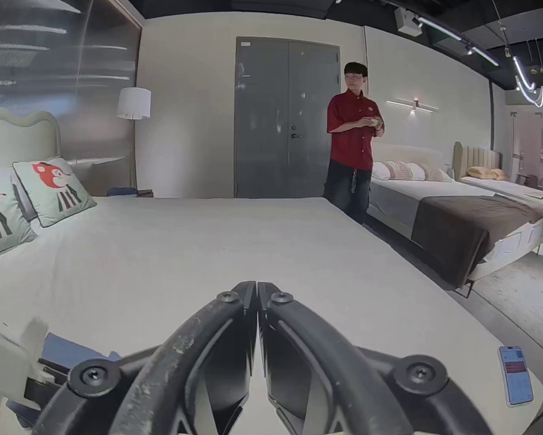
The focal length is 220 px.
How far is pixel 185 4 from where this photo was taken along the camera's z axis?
1.969 metres

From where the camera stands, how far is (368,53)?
248.3 centimetres

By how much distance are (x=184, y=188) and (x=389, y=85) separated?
10.955 ft

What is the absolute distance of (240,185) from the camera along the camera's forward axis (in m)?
2.914

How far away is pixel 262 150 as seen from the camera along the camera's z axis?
280.7 centimetres

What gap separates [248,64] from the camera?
2424 millimetres

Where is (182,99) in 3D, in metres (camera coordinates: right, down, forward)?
(-1.138, -1.495, 2.457)

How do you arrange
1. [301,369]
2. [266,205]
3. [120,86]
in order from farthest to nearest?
[120,86]
[266,205]
[301,369]

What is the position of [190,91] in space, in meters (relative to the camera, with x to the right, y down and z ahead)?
(-1.032, -1.598, 2.437)

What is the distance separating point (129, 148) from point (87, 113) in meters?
0.928

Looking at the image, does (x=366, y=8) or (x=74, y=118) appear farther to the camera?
(x=366, y=8)

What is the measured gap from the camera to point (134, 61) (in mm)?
2147

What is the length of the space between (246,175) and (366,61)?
7.957ft

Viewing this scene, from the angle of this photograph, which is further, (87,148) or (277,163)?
(277,163)

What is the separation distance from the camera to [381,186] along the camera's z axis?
2.180 meters

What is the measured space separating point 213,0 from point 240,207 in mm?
3036

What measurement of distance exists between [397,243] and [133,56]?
3.809m

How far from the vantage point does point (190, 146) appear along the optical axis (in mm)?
2662

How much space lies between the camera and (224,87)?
2.481 metres

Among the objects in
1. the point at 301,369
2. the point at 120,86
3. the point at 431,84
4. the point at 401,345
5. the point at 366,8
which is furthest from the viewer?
the point at 431,84

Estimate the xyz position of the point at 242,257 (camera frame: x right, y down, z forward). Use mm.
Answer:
(-87, 121, 667)

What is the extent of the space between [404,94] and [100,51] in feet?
13.280

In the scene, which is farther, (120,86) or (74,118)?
(120,86)
